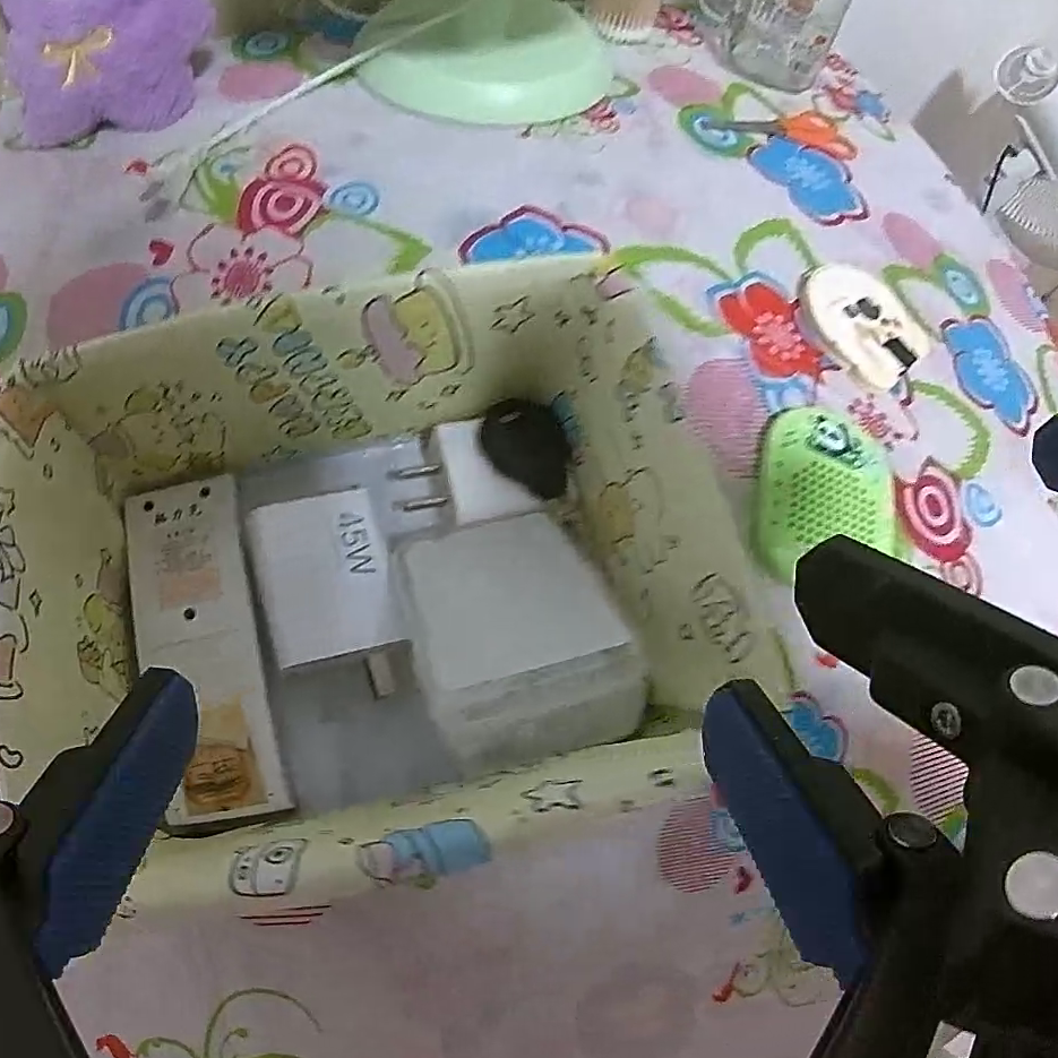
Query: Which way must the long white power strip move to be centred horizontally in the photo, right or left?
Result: Right.
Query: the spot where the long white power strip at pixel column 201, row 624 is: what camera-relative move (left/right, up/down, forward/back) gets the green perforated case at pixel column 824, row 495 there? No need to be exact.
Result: Left: 0.25 m, then down: 0.04 m, then back: 0.05 m.
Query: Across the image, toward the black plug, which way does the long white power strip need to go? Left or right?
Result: Right.
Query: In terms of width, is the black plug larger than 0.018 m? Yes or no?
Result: Yes.
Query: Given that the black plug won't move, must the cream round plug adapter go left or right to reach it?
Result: Left.
